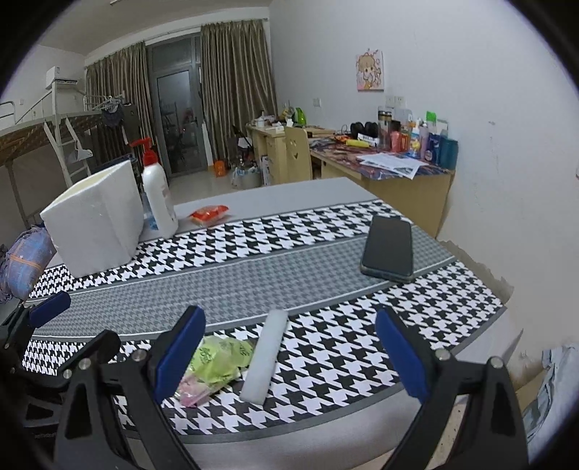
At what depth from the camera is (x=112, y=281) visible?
11.46 inches

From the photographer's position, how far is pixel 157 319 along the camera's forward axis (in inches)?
9.26

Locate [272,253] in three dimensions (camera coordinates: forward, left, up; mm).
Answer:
(337, 26, -11)

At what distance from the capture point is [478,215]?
717 mm

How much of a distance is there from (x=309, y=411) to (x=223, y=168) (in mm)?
3469

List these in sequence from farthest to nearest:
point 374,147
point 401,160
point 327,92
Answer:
point 327,92 > point 374,147 > point 401,160

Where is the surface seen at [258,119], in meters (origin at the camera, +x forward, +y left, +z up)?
(2.525, 0.400, 1.642)

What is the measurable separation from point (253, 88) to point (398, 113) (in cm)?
300.2

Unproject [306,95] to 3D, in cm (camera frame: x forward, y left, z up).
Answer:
(207.9, -19.0, 170.6)

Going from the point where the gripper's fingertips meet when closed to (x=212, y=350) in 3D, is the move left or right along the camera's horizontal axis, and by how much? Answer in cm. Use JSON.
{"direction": "left", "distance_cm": 6.7}

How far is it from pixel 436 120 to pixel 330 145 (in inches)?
23.18

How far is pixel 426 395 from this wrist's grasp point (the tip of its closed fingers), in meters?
0.091

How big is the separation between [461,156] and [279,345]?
1081 millimetres

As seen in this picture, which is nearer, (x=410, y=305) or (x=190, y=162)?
(x=410, y=305)

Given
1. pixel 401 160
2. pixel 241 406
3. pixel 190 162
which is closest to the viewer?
pixel 241 406

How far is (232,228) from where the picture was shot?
1.332 feet

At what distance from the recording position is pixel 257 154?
267.7 centimetres

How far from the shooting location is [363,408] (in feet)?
0.483

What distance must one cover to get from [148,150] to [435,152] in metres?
1.097

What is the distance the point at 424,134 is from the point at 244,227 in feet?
3.251

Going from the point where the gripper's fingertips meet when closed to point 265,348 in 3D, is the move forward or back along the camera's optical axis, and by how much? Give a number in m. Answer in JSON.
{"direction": "forward", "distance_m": 0.069}

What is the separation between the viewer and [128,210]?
0.352 metres

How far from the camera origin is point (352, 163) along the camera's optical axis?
29.51 inches

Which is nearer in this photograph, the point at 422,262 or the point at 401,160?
the point at 422,262

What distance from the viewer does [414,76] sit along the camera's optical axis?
0.778 metres

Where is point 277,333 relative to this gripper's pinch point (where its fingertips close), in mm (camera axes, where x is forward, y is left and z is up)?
(83, 14, -52)
